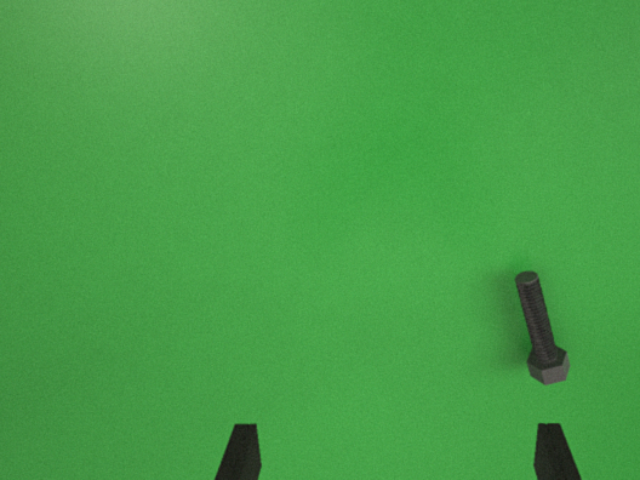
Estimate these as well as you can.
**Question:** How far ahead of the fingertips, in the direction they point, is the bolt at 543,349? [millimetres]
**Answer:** 50 millimetres.

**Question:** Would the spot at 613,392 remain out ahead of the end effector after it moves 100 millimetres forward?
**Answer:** No.

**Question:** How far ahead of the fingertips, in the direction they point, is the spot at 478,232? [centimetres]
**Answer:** 6.0 centimetres.

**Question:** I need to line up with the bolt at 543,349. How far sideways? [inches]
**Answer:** 2.0 inches to the right.

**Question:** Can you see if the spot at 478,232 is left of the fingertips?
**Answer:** No.

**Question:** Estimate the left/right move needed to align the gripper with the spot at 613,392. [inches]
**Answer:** 3.2 inches to the right.

